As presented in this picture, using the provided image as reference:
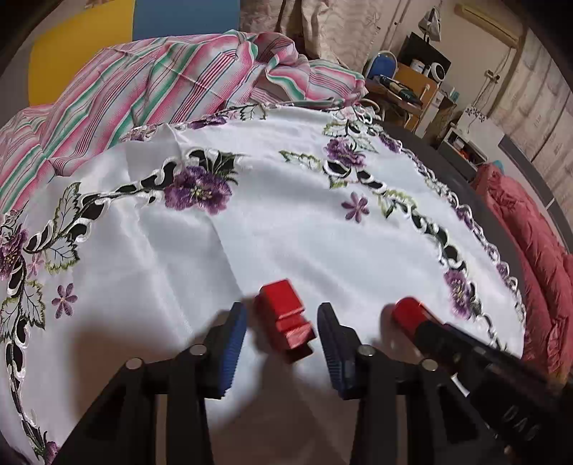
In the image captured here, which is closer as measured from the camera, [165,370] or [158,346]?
[165,370]

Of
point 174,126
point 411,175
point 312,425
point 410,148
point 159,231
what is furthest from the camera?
point 410,148

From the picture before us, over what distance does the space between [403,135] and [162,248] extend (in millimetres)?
529

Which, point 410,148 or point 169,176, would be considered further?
point 410,148

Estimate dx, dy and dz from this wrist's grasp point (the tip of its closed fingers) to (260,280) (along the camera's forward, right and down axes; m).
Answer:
(0.013, -0.013, -0.015)

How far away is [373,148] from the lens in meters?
0.303

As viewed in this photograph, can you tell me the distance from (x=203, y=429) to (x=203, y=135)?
11.15 inches

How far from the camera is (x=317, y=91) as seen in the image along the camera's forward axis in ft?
1.160

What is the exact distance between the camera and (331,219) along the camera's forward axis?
18.8 cm

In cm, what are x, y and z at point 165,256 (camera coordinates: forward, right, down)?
(13.8, -8.1, 0.4)

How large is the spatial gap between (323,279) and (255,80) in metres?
0.373

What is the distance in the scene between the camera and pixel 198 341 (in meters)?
0.114

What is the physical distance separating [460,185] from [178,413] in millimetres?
571

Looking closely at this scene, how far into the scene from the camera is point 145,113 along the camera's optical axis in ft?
0.908

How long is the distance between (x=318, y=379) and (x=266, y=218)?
0.122 m

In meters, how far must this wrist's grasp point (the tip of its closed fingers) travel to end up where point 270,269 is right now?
0.029

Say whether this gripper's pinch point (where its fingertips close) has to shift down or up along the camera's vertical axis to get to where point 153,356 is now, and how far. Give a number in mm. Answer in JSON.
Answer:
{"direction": "down", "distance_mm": 27}

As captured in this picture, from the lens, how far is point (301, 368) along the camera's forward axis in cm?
11.7

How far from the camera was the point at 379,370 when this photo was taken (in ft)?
0.202

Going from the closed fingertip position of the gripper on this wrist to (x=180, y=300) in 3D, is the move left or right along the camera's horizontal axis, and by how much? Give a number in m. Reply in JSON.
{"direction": "left", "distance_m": 0.063}

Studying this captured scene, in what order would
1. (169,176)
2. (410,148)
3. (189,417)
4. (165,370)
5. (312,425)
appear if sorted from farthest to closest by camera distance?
(410,148)
(169,176)
(312,425)
(165,370)
(189,417)

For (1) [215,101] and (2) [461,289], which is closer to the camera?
(2) [461,289]

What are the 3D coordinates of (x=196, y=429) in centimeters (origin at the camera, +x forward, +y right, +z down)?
(4.1, -2.3, 4.8)

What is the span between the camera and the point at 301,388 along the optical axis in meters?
0.110

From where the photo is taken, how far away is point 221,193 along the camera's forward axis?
7.03 inches

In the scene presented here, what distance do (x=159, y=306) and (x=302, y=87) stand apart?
41.6 centimetres

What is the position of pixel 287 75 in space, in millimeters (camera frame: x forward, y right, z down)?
(308, 10, -317)
